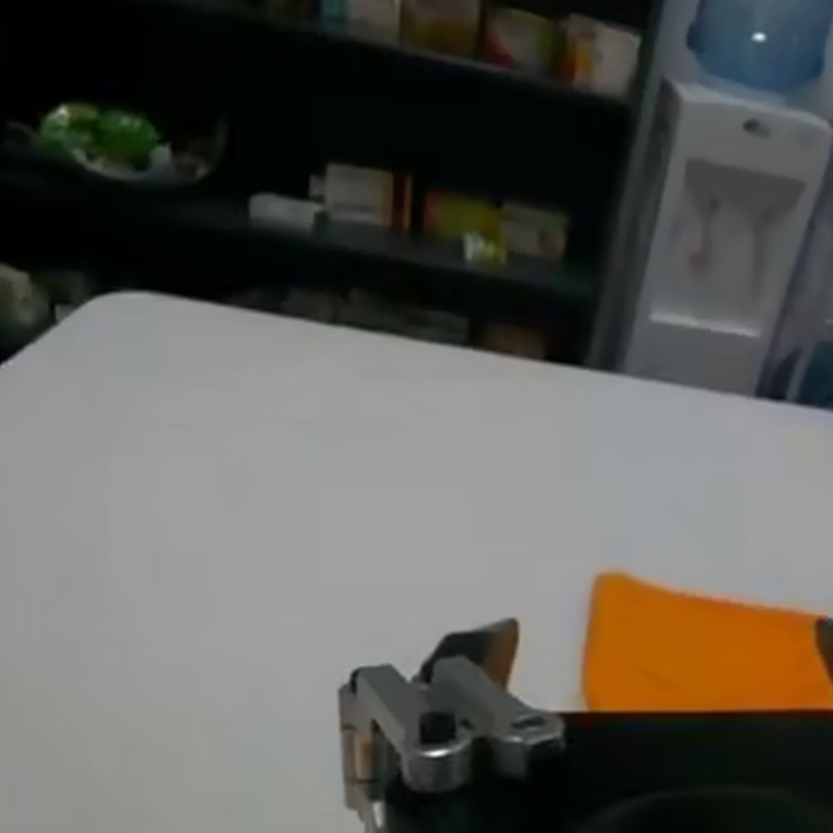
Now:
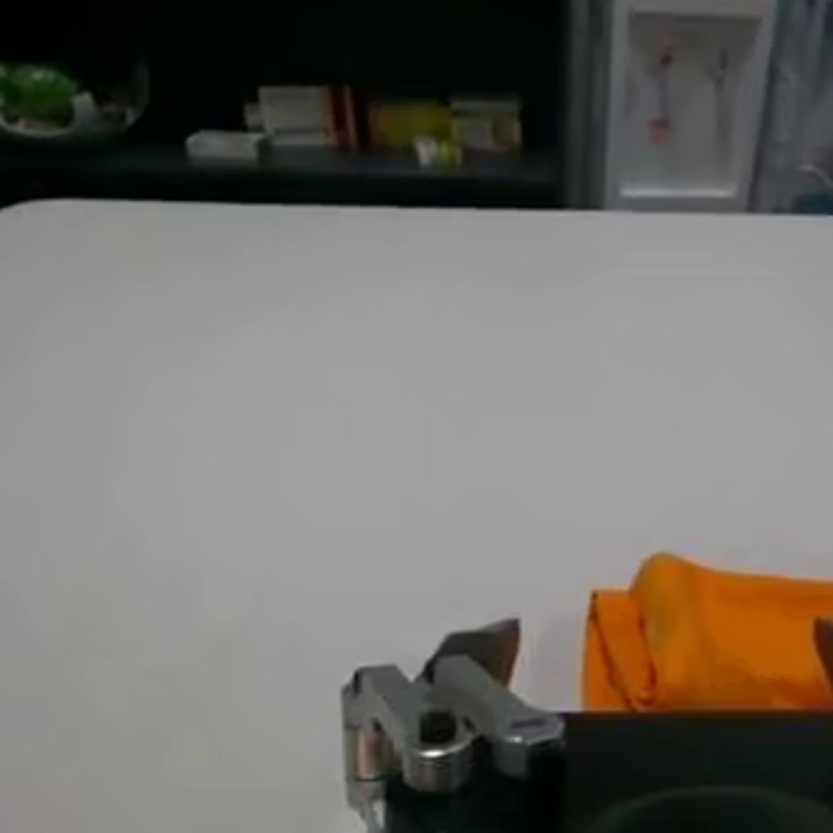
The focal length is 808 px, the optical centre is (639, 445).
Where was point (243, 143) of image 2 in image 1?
[303, 211]
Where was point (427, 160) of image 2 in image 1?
[473, 255]
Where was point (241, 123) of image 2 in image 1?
[304, 192]
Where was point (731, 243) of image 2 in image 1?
[761, 432]
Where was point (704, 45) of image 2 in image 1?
[751, 198]
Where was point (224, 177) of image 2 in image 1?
[277, 238]
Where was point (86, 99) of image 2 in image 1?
[165, 150]
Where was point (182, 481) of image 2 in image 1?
[229, 621]
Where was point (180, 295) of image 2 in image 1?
[246, 412]
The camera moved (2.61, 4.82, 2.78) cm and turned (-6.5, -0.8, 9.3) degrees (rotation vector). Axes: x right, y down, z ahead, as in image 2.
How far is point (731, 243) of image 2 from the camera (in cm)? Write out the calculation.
In image 1: (761, 432)
Lens distortion: small
With the camera's turn undone = (761, 432) rotated by (6.5, 0.8, -9.3) degrees = (763, 319)
Disparity in y = 319 - 243 = 76 px
Pixels from centre = 319 - 445 = -126 px
Depth = (focal length · move down - pixels from centre · move ahead) / disparity = (808 · 4.82 - (-126) · 2.78) / 76 = (3894.56 - (-350.28)) / 76 = 4244.84 / 76 = 55.9 cm
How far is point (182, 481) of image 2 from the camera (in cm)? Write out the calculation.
In image 1: (229, 621)
Lens distortion: small
With the camera's turn undone = (229, 621) rotated by (6.5, 0.8, -9.3) degrees = (277, 587)
Disparity in y = 587 - 481 = 106 px
Pixels from centre = 587 - 445 = 142 px
Depth = (focal length · move down - pixels from centre · move ahead) / disparity = (808 · 4.82 - 142 · 2.78) / 106 = (3894.56 - 394.76) / 106 = 3499.8 / 106 = 33.0 cm
